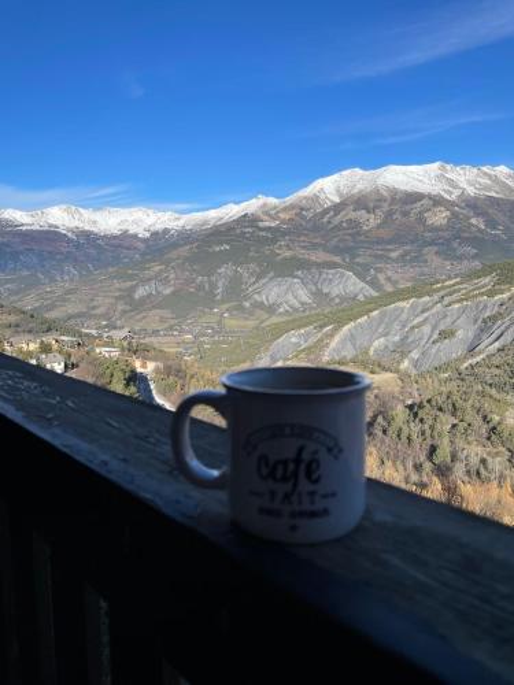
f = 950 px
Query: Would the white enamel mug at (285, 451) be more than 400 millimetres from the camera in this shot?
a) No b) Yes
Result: b
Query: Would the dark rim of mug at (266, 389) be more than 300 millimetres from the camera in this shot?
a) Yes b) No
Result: a
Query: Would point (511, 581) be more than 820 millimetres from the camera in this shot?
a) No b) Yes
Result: a
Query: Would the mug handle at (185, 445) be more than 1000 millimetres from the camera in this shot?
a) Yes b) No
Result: b
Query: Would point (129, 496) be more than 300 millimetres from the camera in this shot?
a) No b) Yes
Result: b
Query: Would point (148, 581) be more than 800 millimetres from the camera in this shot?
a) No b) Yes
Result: a
